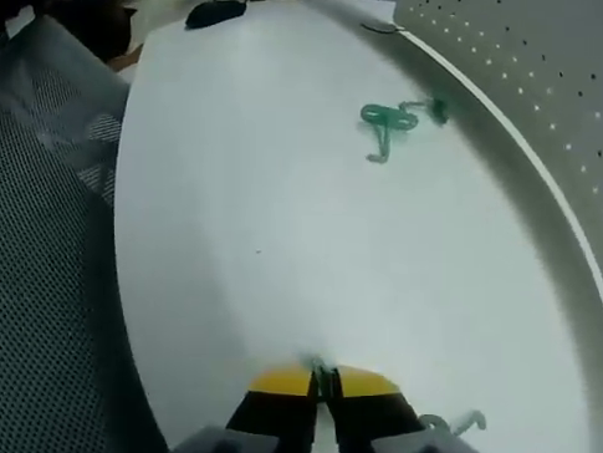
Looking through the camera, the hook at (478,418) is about 9.7 cm away.
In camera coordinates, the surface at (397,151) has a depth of 18.1 cm.
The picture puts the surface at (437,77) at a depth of 24.3 cm.
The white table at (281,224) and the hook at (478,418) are 17.0 cm apart.
